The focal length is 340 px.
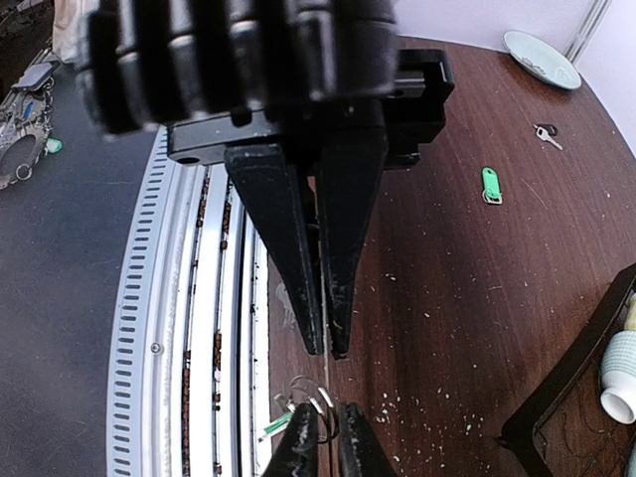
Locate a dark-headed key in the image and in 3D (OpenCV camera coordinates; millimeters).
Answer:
(545, 134), at (362, -165, 451)

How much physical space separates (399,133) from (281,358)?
0.233m

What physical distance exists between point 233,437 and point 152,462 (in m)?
0.084

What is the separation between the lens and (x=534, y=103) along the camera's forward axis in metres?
0.490

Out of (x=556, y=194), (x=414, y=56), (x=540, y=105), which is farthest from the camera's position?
(x=540, y=105)

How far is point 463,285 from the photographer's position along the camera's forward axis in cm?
33.2

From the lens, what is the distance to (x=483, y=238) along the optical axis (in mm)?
358

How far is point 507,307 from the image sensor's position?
32.1 cm

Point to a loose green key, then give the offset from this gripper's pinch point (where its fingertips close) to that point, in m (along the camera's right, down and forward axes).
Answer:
(490, 185), offset (0.212, -0.119, 0.300)

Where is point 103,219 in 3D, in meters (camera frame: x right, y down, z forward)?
(-0.258, -0.020, 0.342)

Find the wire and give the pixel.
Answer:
[326, 366]

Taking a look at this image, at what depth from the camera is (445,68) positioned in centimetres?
9.7

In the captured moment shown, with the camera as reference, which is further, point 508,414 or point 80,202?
point 80,202

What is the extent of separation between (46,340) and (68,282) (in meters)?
0.071

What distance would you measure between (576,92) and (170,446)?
0.894 m

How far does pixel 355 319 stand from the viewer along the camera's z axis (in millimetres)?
312

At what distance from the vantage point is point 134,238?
1.096ft

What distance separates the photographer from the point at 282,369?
287 millimetres

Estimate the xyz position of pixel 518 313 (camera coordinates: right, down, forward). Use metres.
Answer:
(0.212, 0.084, 0.318)

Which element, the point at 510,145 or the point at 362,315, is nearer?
the point at 362,315
